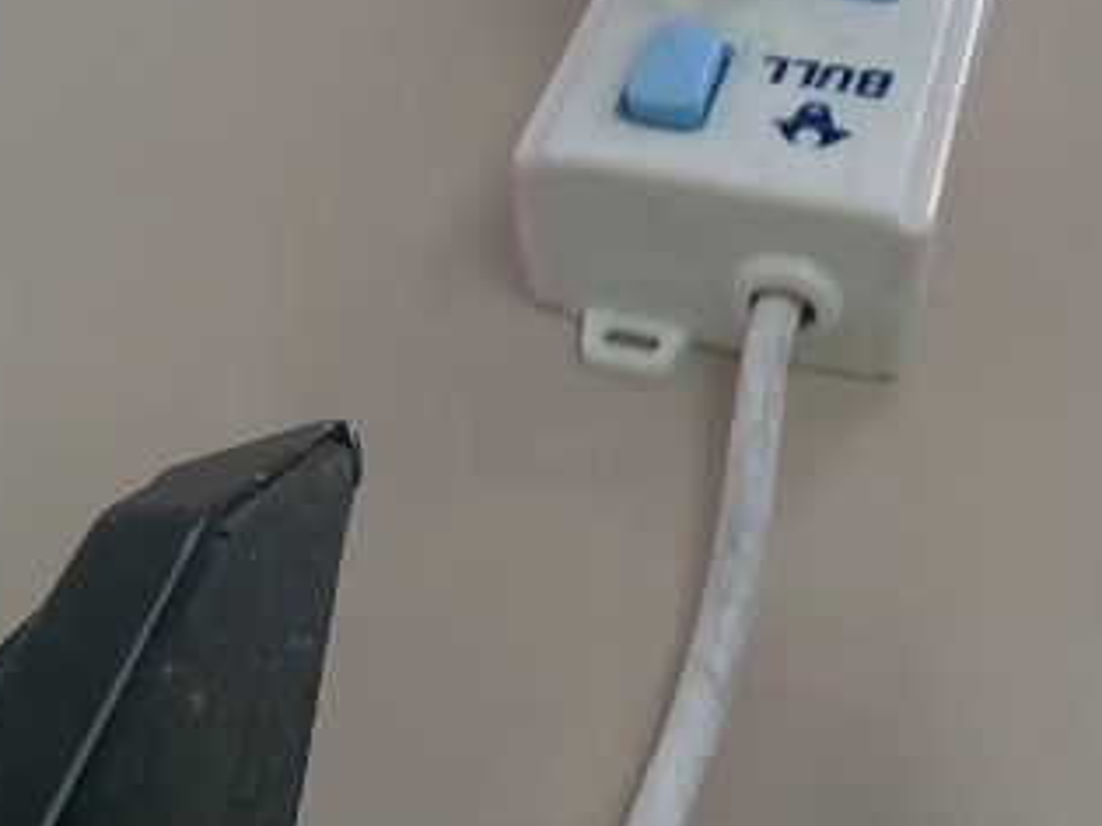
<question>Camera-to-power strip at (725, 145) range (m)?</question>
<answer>0.182m</answer>
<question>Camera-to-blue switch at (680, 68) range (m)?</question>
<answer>0.186m</answer>
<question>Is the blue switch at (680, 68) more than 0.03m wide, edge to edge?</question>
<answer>no</answer>
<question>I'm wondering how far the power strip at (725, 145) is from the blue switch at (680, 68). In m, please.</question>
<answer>0.013m</answer>
